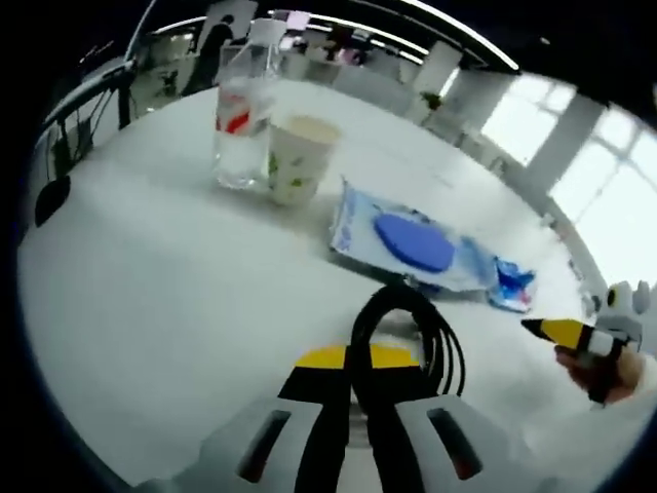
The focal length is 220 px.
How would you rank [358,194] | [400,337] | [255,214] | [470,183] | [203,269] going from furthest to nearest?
1. [470,183]
2. [358,194]
3. [255,214]
4. [400,337]
5. [203,269]

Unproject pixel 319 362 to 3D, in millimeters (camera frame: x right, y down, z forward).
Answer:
(-13, 48, 86)

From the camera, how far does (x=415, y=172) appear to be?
41.9 centimetres

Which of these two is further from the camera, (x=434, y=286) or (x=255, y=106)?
(x=434, y=286)

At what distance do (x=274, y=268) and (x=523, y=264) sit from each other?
1.660ft

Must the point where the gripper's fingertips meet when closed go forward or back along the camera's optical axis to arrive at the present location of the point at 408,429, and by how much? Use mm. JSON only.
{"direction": "back", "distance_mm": 80}

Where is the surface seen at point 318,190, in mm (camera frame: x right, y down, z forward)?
(-37, -76, 257)

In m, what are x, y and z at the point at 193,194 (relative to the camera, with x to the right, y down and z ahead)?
(-0.165, -0.061, 0.182)

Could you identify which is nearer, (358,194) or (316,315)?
(316,315)

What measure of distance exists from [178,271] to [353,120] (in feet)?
1.830

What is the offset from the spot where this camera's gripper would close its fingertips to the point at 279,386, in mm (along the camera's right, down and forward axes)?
(-42, 36, -8)

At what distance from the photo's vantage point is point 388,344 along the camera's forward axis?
0.536 feet

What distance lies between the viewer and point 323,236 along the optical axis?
212 mm

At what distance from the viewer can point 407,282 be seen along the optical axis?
8.15 inches

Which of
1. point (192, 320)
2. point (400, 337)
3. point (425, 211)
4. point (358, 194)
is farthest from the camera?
point (425, 211)

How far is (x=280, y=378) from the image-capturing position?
12.0 centimetres

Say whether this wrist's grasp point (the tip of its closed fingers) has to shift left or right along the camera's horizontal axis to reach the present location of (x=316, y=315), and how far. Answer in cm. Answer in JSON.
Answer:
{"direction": "left", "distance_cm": 2.2}

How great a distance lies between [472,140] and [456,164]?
263.3 centimetres

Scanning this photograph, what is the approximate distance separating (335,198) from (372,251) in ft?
0.290

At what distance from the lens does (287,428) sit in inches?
1.72

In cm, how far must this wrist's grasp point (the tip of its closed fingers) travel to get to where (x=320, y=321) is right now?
3.8

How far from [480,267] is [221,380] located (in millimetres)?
296

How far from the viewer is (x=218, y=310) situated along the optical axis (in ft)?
0.430

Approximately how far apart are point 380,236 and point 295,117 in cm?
15.6

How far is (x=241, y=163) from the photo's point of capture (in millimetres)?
189

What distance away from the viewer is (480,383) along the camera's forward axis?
16.5 centimetres

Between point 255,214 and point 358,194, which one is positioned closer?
point 255,214
